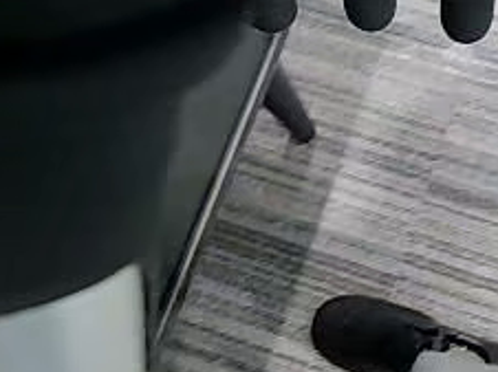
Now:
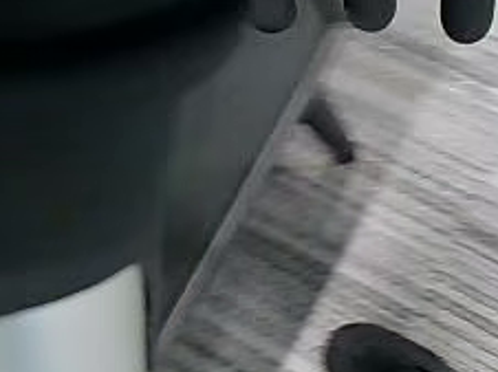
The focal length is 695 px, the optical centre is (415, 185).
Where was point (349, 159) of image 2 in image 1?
[310, 138]
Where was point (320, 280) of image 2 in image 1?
[297, 261]
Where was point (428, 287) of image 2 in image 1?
[405, 250]
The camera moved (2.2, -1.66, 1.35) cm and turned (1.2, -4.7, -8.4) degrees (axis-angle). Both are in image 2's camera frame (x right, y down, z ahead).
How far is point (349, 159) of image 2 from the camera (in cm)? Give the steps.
Same point in image 1: (310, 138)
Lens distortion: small
Corrected for the turn = (310, 138) rotated by (-1.2, 4.7, 8.4) degrees = (374, 142)
Parallax in x = 374 - 349 = 25 px
Pixels from centre = 374 - 415 = -41 px
Depth = (focal length · move right - pixels from centre · move ahead) / parallax = (695 · 2.2 - (-41) · 1.35) / 25 = (1529 - (-55.35)) / 25 = 1584.35 / 25 = 63.4 cm
